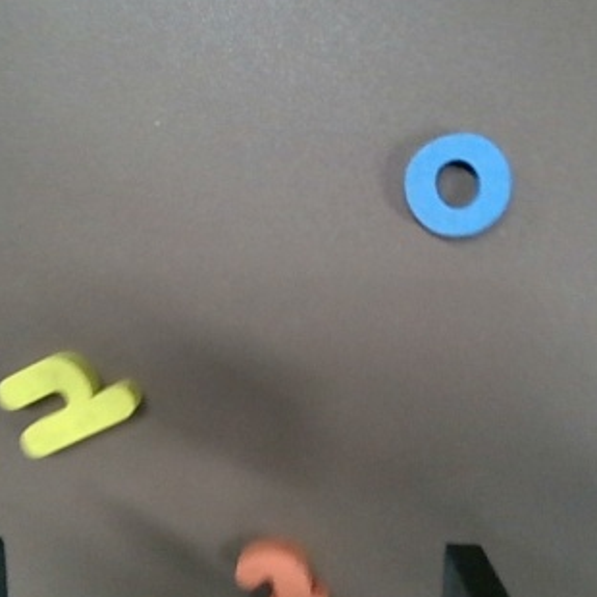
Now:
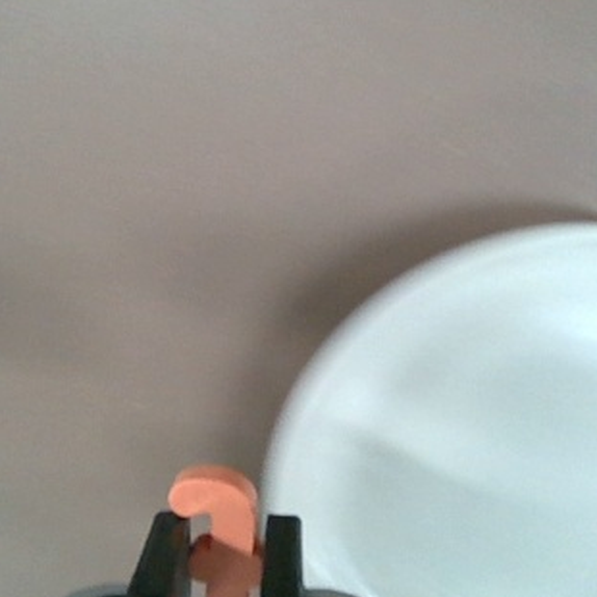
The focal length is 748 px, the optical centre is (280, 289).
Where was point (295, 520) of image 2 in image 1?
on the gripper
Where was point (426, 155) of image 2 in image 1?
out of view
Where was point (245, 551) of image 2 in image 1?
moved
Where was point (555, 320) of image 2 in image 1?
out of view
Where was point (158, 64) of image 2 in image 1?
out of view
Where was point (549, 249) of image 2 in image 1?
out of view
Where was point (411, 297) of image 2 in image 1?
out of view
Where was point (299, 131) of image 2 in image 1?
out of view
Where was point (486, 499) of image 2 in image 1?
out of view
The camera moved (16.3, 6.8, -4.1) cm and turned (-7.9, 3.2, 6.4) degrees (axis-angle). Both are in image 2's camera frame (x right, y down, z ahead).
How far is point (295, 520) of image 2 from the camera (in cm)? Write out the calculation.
Match in image 1: it moves with the camera, so can't triangulate
Depth ≈ 15.3 cm
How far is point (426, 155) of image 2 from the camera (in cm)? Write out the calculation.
Match in image 1: out of view, so can't triangulate
Depth ≈ 24.4 cm
